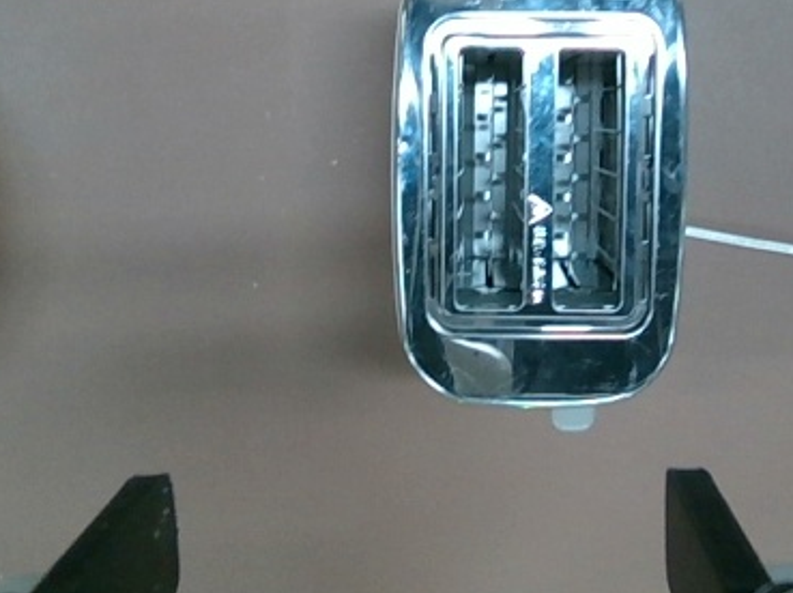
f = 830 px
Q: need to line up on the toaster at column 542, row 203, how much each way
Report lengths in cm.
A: 4.8 cm to the right and 1.8 cm up to line up with the toaster at column 542, row 203.
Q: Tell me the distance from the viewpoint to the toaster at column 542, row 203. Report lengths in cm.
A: I'd estimate 43.8 cm.
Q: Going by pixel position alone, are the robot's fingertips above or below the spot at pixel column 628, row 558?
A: In the photo, the robot's fingertips are above the spot at pixel column 628, row 558.
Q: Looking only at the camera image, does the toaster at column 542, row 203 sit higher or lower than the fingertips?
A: In the camera image, the toaster at column 542, row 203 appears higher than the fingertips.
